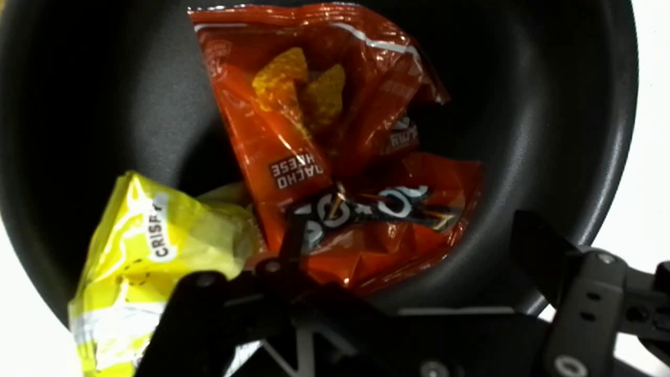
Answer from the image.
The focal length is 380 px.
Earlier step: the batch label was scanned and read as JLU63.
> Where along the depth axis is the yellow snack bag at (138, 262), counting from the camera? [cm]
roughly 12.9 centimeters
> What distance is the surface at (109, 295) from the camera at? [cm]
roughly 12.6 centimeters
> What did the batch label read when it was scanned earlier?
JLU63
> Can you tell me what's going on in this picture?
A black robotic gripper is positioned over a dark pan holding a red nacho cheese chip bag and a yellow snack bag on a white surface.
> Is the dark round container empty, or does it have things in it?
It is not empty; it has snack bags in it.
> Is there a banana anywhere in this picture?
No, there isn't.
